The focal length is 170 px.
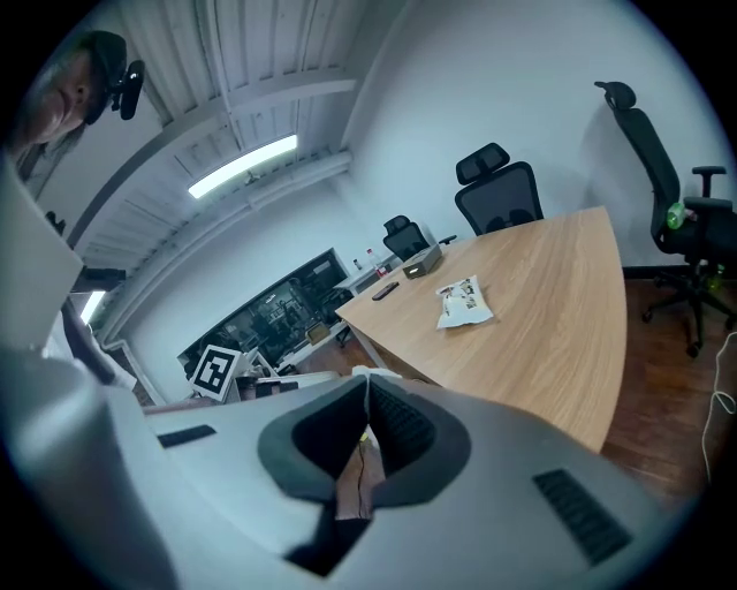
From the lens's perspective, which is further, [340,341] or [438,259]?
[340,341]

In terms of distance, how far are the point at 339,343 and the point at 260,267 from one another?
1820 millimetres

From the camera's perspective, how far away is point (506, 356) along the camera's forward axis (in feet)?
0.70

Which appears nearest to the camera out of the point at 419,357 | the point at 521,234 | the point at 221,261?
the point at 419,357

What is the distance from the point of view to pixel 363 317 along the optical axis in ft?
2.44

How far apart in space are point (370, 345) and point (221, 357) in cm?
105.4

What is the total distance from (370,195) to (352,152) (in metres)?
0.74

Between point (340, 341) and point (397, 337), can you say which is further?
point (340, 341)

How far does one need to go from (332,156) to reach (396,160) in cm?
114.6

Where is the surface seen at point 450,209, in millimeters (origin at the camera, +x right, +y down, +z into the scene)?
(887, -897, 1674)

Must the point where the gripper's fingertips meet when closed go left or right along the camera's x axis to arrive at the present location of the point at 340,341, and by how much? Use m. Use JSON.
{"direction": "left", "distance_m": 0.448}

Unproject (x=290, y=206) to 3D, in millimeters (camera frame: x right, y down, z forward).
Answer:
(-1357, -1490, 2714)

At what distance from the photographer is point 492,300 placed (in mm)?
344

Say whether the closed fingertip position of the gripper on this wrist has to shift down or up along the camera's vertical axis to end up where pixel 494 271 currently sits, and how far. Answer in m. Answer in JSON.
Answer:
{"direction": "up", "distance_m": 0.114}

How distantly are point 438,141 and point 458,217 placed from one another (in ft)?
2.61

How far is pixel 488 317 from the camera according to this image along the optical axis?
0.29m

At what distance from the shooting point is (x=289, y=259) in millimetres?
2785

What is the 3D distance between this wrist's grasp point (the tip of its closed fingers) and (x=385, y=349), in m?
0.36

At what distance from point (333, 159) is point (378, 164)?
0.78m

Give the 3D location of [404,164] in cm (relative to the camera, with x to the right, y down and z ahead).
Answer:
(42.6, -150.7, 175.8)

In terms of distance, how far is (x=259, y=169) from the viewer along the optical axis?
2.19 m

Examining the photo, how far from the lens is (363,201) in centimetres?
286.8

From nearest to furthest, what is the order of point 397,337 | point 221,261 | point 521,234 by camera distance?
point 397,337 → point 521,234 → point 221,261

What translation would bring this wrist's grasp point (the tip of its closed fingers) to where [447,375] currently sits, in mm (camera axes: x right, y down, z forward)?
(135, 82, 148)

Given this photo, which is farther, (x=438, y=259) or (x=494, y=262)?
(x=438, y=259)

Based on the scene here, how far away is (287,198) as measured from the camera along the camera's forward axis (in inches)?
105.58

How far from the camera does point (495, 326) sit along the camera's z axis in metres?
0.28
